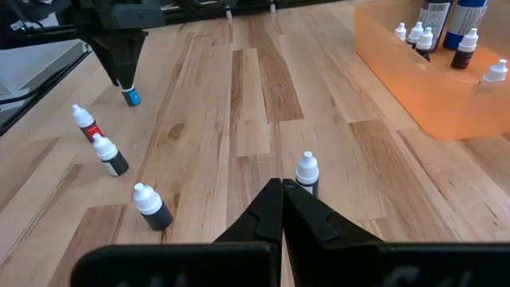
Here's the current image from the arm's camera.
If you compare the small bottle near (x=153, y=208) and the translucent orange plastic tray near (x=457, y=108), the one nearest the gripper jaws is the small bottle.
